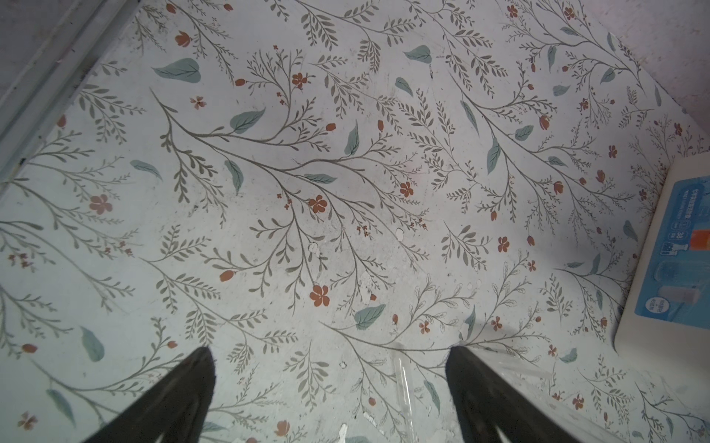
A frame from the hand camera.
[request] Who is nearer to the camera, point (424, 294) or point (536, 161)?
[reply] Looks like point (424, 294).
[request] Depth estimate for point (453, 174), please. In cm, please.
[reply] Roughly 26.0 cm.
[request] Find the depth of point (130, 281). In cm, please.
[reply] 18.6 cm or so.
